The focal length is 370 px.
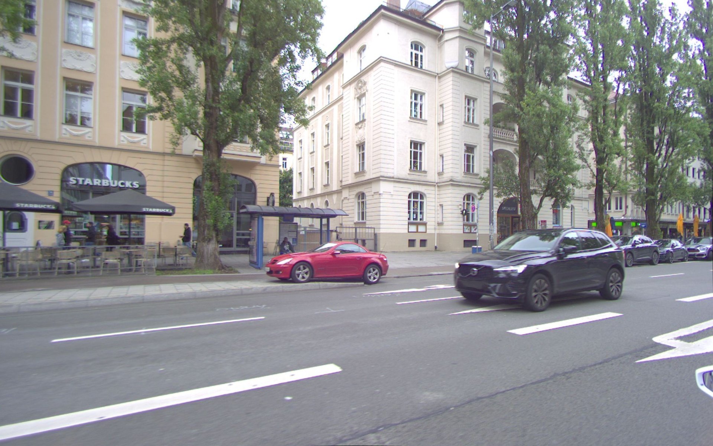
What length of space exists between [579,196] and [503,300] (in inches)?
1563

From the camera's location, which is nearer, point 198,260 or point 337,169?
point 198,260

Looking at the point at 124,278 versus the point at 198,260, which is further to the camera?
the point at 198,260

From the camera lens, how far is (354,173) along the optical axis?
30.6 meters

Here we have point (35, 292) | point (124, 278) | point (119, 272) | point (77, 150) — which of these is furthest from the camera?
point (77, 150)

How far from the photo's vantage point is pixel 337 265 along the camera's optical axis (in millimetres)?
11259

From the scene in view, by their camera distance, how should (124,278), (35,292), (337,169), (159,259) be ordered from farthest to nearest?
1. (337,169)
2. (159,259)
3. (124,278)
4. (35,292)

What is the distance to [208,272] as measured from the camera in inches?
496

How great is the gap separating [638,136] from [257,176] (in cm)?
3446

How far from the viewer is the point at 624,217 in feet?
150

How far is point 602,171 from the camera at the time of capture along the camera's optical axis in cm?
2821

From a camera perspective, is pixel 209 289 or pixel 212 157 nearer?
pixel 209 289

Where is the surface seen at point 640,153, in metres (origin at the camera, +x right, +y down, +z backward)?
(27.65, -6.84, -35.91)

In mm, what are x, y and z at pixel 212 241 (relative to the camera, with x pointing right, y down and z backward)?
(-5739, 588, -14302)

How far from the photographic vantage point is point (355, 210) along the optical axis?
102 feet

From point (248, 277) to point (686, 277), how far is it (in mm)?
14852

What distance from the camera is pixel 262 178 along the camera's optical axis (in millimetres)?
23007

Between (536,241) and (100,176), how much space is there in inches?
806

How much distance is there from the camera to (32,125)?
17579 mm

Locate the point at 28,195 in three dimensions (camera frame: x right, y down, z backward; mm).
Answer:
(-10411, -907, -11505)

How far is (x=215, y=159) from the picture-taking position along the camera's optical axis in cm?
1450

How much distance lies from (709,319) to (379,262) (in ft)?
25.8

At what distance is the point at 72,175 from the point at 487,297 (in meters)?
20.6
